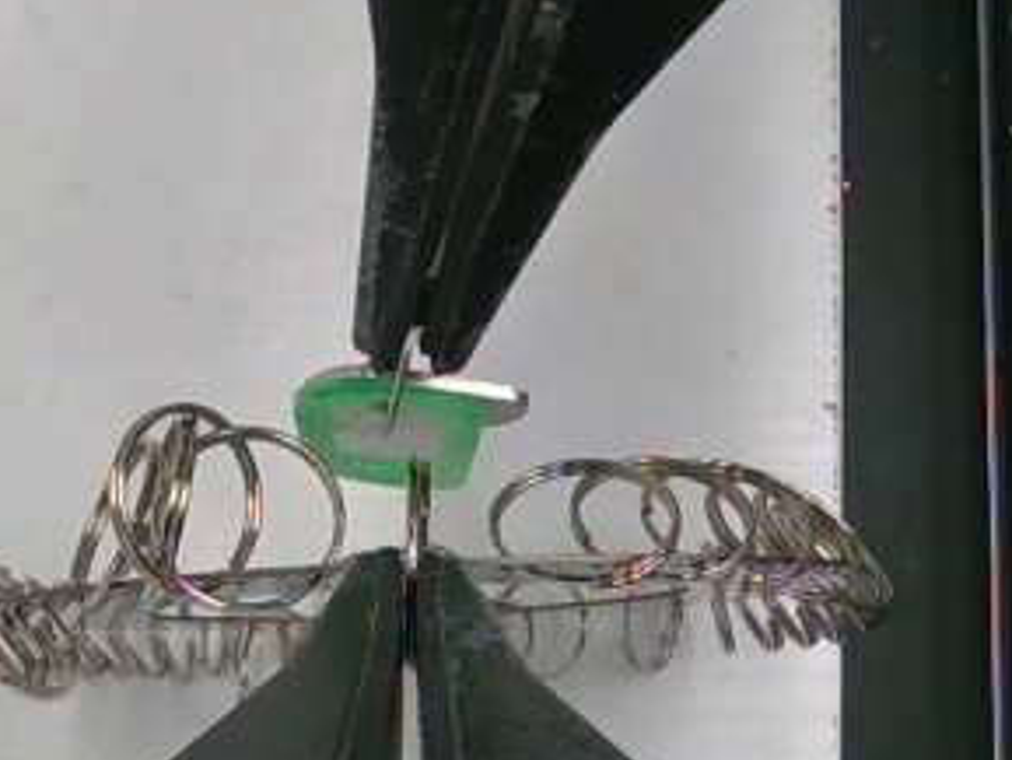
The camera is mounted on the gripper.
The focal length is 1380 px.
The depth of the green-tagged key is 152 millimetres.
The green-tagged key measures 21 millimetres across.
